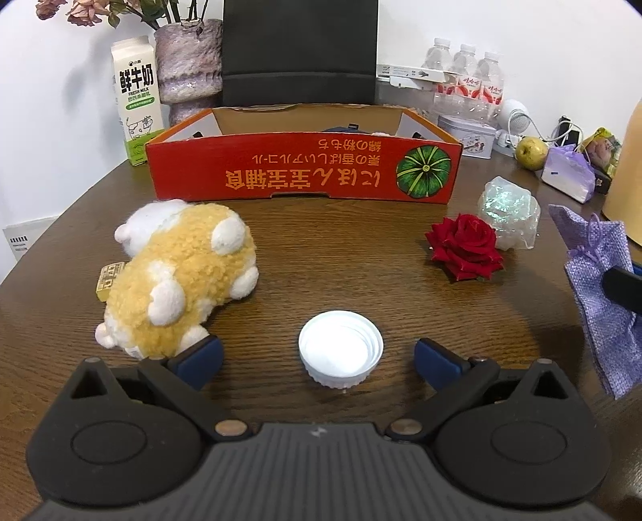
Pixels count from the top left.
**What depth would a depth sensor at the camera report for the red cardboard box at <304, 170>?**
27.9 cm or so.

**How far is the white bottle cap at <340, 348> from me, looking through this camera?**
The depth is 14.0 cm.

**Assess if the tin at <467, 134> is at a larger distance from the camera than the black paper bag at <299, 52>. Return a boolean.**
true

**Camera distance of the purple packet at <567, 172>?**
About 36.8 cm.

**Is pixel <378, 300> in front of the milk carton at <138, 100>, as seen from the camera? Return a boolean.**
true

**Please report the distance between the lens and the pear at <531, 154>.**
It's roughly 43.2 cm from the lens.

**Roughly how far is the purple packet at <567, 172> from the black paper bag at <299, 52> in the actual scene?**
Approximately 49.9 cm.

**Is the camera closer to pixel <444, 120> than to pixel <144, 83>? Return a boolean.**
false

